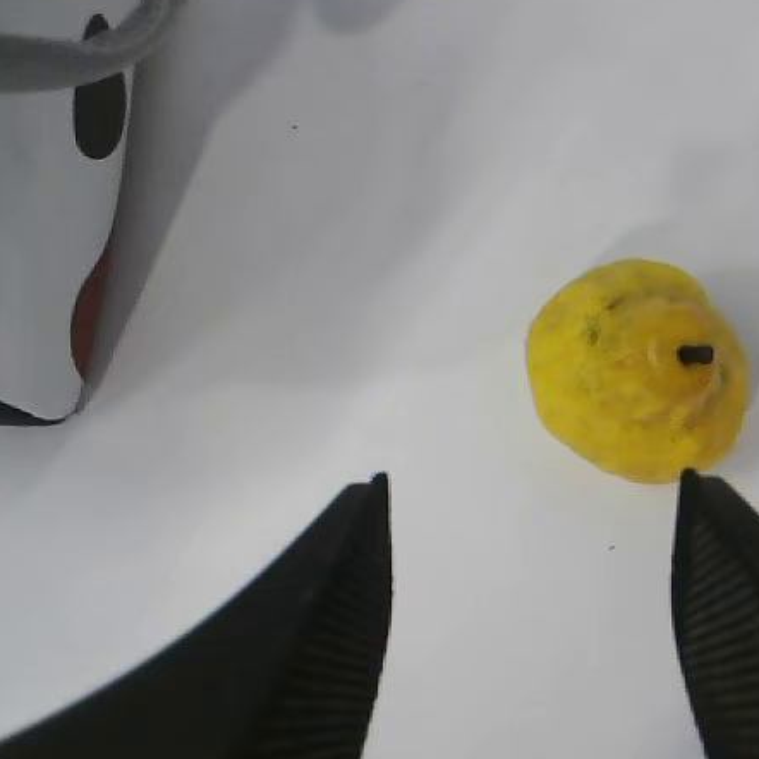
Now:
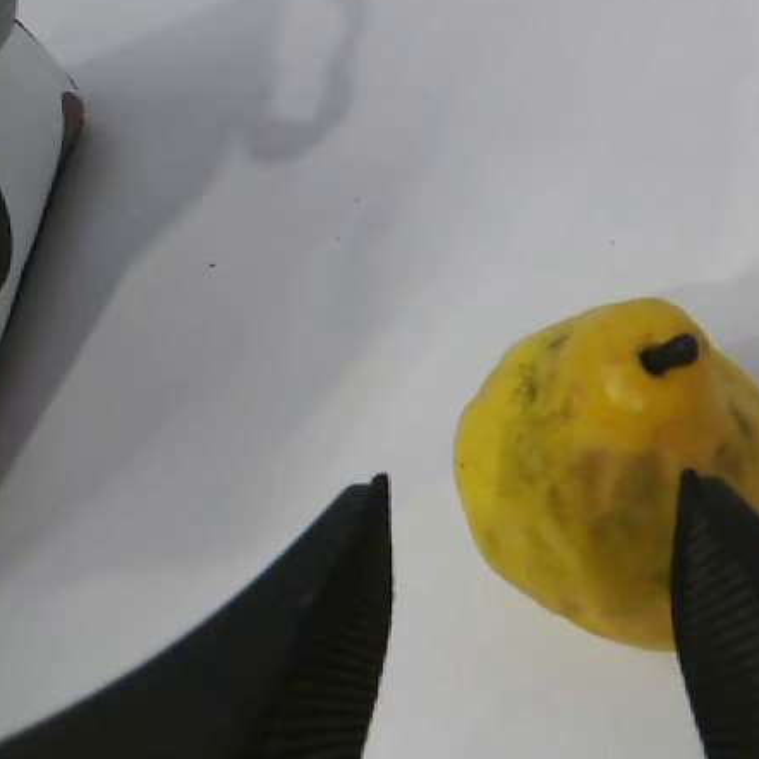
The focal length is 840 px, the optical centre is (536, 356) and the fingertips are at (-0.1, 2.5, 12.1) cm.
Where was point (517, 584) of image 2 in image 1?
[563, 441]
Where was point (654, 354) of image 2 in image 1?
[686, 352]
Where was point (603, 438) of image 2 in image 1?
[644, 389]
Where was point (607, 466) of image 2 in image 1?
[641, 401]
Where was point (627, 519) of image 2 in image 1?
[649, 425]
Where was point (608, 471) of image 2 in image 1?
[642, 403]
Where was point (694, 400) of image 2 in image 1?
[703, 381]
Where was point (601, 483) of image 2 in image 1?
[635, 406]
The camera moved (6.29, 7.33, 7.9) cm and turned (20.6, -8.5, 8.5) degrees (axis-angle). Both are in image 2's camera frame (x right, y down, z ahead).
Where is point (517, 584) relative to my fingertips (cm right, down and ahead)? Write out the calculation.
In image 1: (563, 441)
Lens distortion: small
With the camera's turn undone = (563, 441) rotated by (-20.6, 8.5, -8.5) degrees = (739, 761)
Shift in x = 739 − 517 = 222 px
Pixels from centre = 739 − 536 = 203 px
Depth = (focal length × move right − pixels from centre × move ahead) / shift = (840 × 6.29 − 203 × 7.9) / 222 = (5283.6 − 1603.7) / 222 = 3679.9 / 222 = 16.6 cm
Right of the camera = (x − centre x) × depth / focal length = (517 − 536) × 16.6 / 840 = -0.4 cm
Down from the camera = (y − centre y) × depth / focal length = (584 − 356) × 16.6 / 840 = 4.5 cm
Offset = (right, down, depth) − fingertips = (-0.4, 4.5, 16.6) − (-0.1, 2.5, 12.1) = (-0.3, 2.0, 4.5) cm
Between the fingers? no
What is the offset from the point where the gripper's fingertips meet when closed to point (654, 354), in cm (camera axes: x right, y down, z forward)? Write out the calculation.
In image 1: (686, 352)
Lens distortion: small
With the camera's turn undone = (686, 352) rotated by (-20.6, 8.5, -8.5) degrees = (855, 637)
Shift in y = 637 − 354 = 283 px
Pixels from centre = 637 − 356 = 281 px
Depth = (focal length × move down − pixels from centre × move ahead) / shift = (840 × 7.33 − 281 × 7.9) / 283 = (6157.2 − 2219.9) / 283 = 3937.3 / 283 = 13.9 cm
Right of the camera = (x − centre x) × depth / focal length = (654 − 536) × 13.9 / 840 = 2.0 cm
Down from the camera = (y − centre y) × depth / focal length = (354 − 356) × 13.9 / 840 = 0.0 cm
Offset = (right, down, depth) − fingertips = (2.0, 0.0, 13.9) − (-0.1, 2.5, 12.1) = (2.1, -2.5, 1.8) cm
Between the fingers? no
